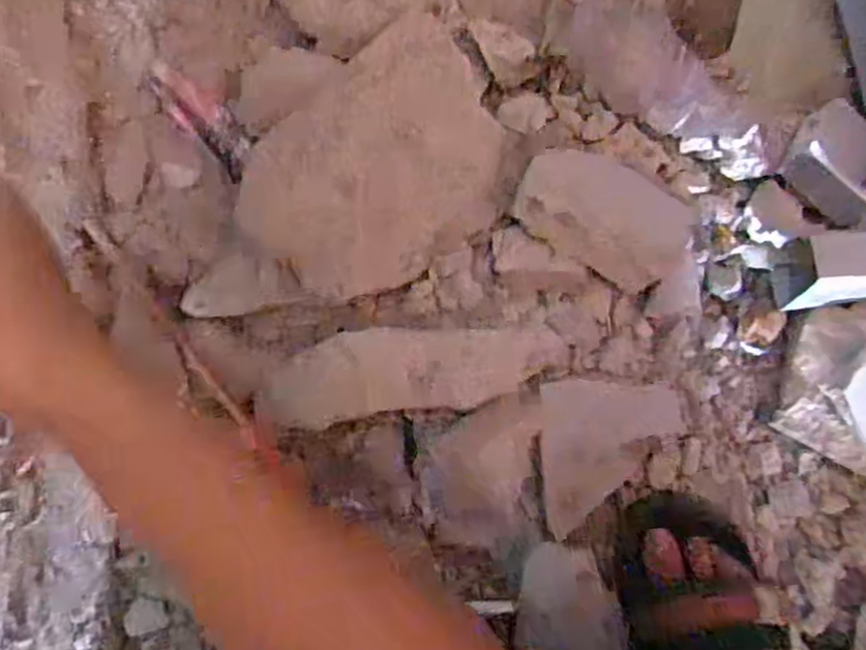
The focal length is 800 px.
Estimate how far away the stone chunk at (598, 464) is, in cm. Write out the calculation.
Endpoints: (565, 378), (565, 539)
Actual size ≈ 12.1 cm
Size in the image = 539 - 378 = 161 px
Distance from the camera = focal length · actual size / size in the image = 800 · 12.1 / 161 = 60.1 cm
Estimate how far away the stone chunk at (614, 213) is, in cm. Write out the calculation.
Endpoints: (526, 169), (682, 263)
Actual size ≈ 13.1 cm
Size in the image = √((682 - 526)² + (263 - 169)²) = 182 px
Distance from the camera = focal length · actual size / size in the image = 800 · 13.1 / 182 = 57.6 cm
